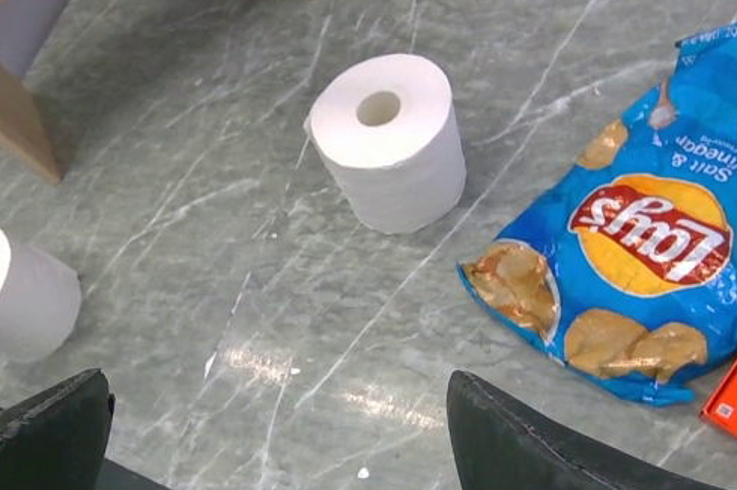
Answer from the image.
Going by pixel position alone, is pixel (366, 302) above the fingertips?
yes
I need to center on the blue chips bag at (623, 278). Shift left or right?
right
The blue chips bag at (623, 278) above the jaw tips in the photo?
yes
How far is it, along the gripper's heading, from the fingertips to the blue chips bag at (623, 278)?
~21.0cm
